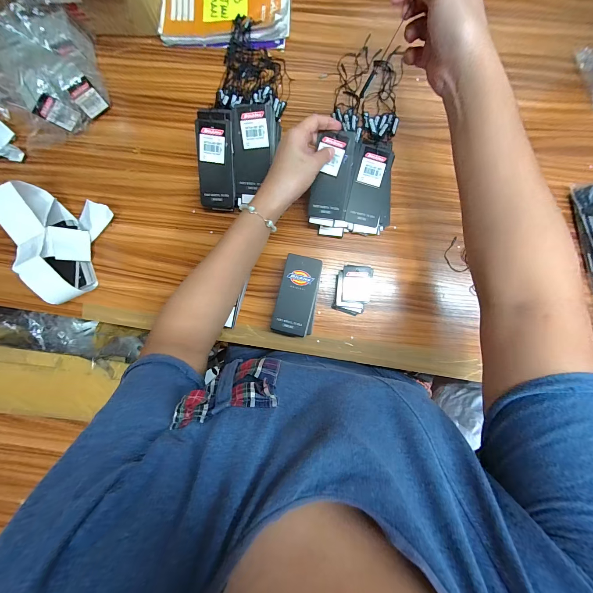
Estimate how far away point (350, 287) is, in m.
0.376
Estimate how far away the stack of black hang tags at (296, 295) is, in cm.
39.2
